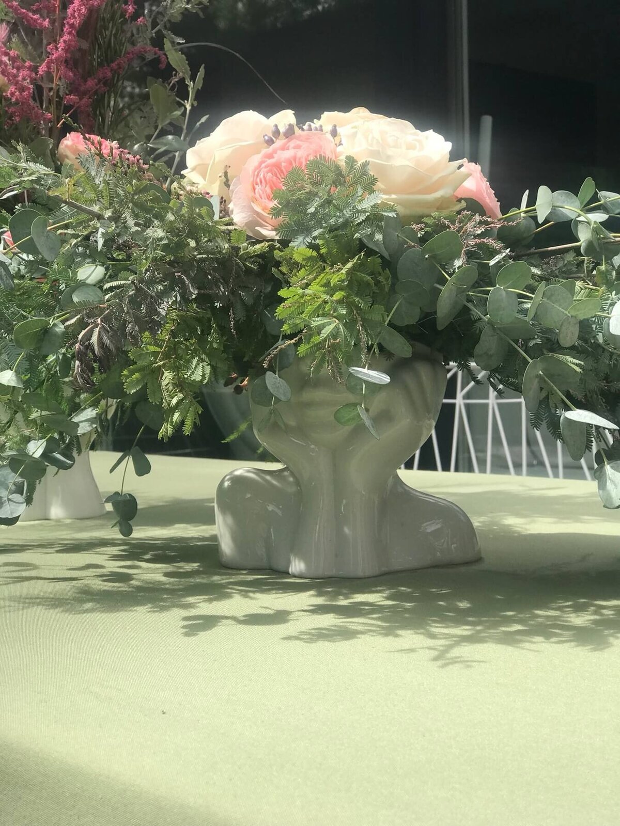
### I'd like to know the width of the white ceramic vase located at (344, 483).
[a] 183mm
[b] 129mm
[a]

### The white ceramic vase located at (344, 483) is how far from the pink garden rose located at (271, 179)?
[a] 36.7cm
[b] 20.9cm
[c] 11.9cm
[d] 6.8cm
[b]

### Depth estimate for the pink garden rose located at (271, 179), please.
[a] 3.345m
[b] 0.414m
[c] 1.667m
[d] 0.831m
[d]

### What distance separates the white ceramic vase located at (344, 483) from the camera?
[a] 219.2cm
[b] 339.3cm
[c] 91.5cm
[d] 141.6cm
[c]

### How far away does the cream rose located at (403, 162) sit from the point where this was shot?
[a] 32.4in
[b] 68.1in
[a]

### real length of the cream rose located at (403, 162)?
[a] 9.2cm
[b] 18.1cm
[a]

